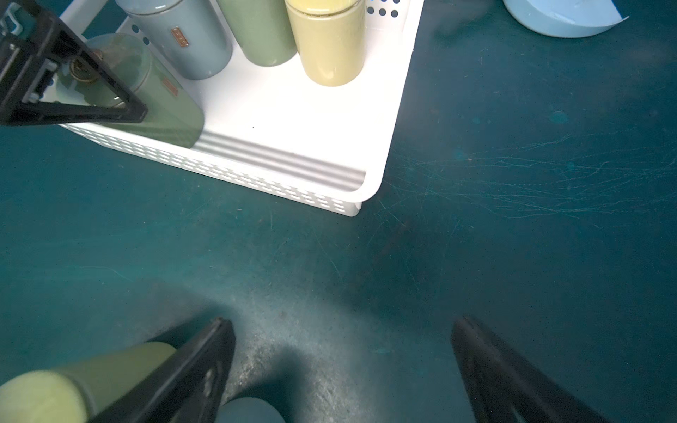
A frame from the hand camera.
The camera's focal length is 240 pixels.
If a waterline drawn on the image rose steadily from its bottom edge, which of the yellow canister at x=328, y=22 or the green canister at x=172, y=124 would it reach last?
The yellow canister
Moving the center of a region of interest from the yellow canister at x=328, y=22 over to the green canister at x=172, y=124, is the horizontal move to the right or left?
Left
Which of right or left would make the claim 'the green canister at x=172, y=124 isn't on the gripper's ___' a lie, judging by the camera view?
Left
